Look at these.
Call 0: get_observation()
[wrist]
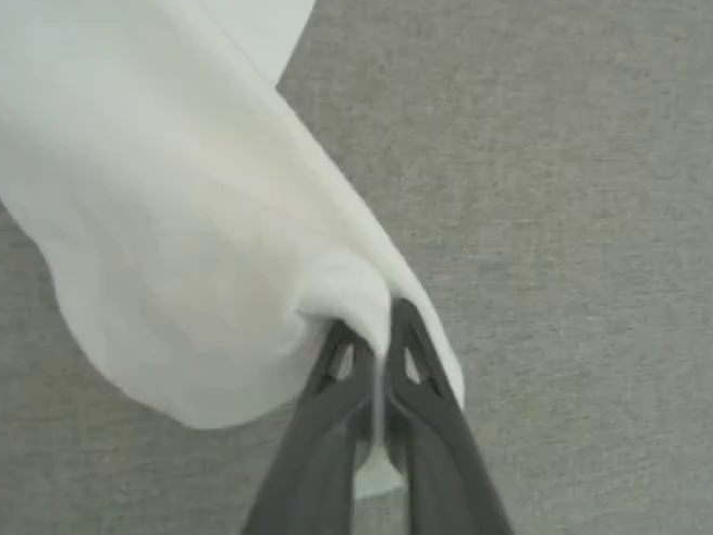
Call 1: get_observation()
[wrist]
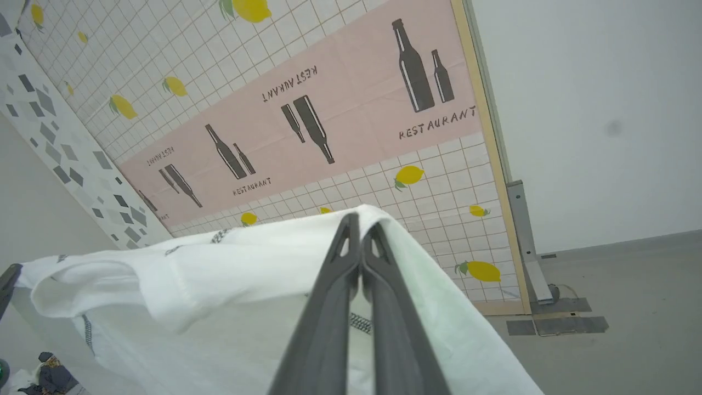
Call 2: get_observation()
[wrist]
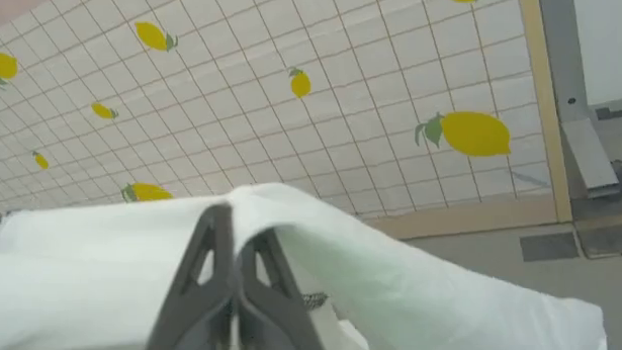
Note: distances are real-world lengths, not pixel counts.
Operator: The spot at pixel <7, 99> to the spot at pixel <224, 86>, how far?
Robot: Roughly 443 millimetres in a straight line.
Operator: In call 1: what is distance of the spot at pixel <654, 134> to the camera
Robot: Maybe 641 millimetres.
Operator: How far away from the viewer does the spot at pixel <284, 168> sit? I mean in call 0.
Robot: Roughly 125 millimetres from the viewpoint.
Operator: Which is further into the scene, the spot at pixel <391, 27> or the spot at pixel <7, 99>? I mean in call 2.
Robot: the spot at pixel <7, 99>
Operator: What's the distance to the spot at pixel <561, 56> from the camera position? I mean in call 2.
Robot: About 837 millimetres from the camera.
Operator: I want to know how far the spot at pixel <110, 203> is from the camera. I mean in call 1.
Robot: About 1196 millimetres.
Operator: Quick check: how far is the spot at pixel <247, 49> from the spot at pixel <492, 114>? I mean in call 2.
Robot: About 347 millimetres, straight-line.
